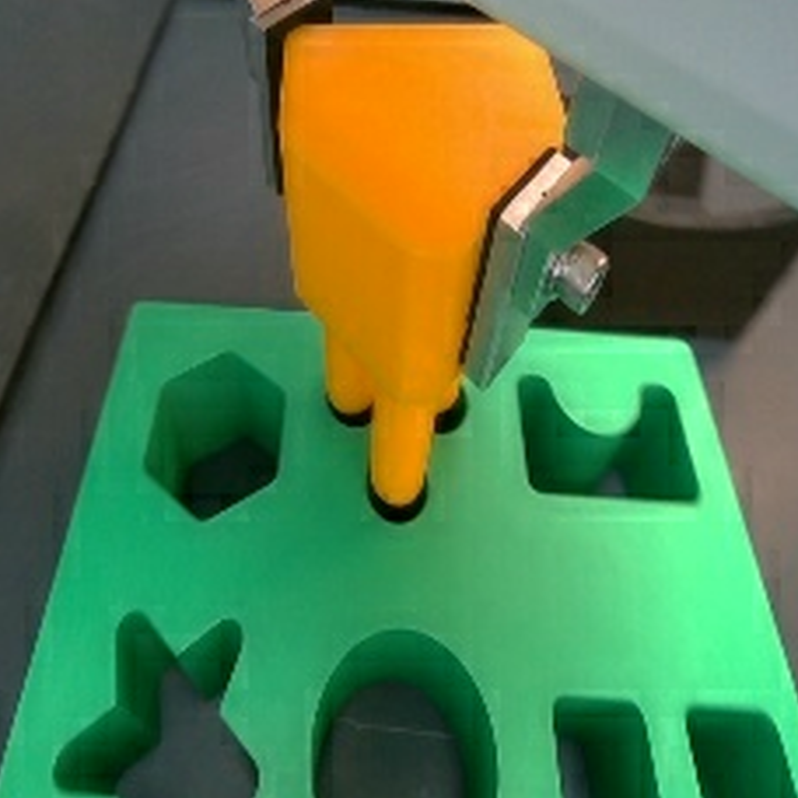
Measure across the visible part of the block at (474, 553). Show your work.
Real size ≈ 22.8 cm
Edge pixels: (64, 553), (750, 553)
Apparent size = 750 − 64 = 686 px
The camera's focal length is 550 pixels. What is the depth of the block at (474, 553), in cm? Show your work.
Depth = focal length × real size / apparent size = 550 × 22.8 / 686 = 18.3 cm
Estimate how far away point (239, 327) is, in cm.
22.2
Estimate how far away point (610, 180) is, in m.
0.092
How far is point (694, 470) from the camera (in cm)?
19.6
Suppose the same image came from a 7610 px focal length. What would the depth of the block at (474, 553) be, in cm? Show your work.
Depth = focal length × real size / apparent size = 7610 × 22.8 / 686 = 252.9 cm
